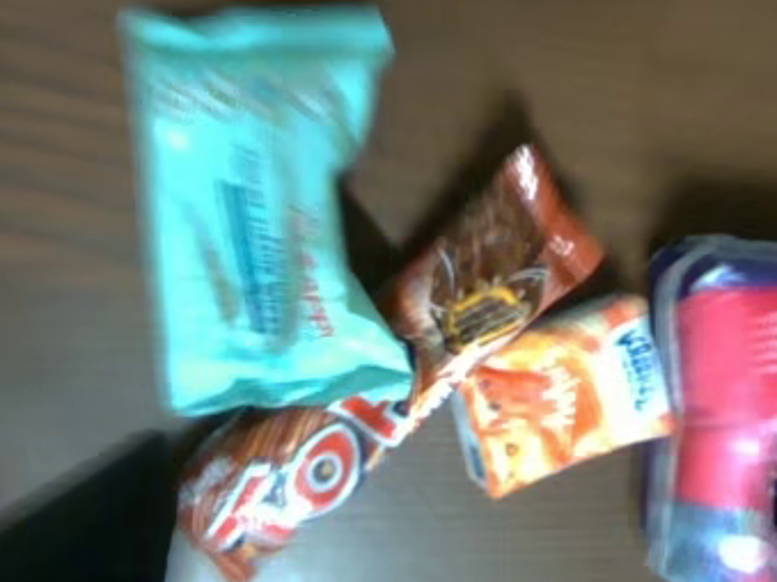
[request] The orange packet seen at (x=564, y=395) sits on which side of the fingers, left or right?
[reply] right
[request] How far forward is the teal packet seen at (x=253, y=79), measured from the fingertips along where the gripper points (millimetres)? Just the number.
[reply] 143
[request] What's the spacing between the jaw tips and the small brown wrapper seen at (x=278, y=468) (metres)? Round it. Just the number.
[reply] 0.17
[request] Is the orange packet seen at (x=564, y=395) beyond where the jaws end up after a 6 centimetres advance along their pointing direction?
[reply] Yes
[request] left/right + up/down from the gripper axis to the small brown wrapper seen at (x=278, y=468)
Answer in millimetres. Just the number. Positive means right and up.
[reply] [-62, -109]
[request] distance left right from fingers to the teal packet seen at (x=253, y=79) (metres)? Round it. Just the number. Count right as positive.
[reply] -0.06
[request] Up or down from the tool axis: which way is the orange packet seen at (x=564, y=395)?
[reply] down
